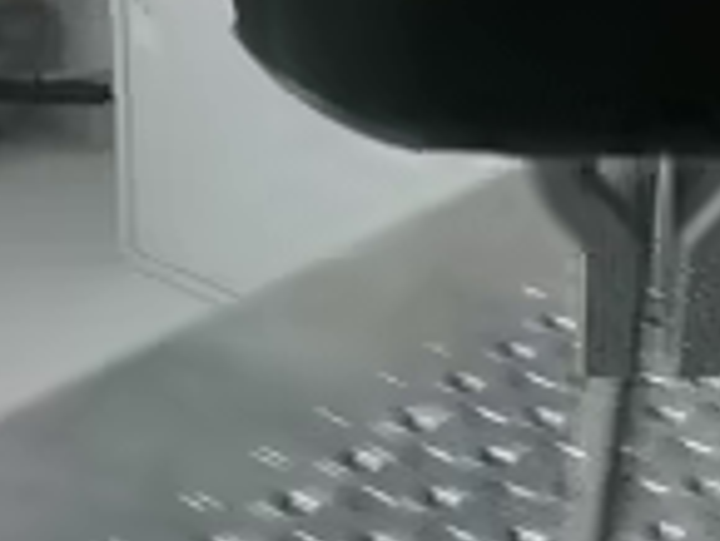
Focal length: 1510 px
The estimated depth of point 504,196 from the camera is 0.43 metres.
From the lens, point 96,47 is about 2.11 metres away.
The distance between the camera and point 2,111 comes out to 2.26 metres.
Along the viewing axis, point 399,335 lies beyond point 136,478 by 0.06 metres.
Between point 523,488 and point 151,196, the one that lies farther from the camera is point 151,196.
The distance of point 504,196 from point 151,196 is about 1.40 metres.
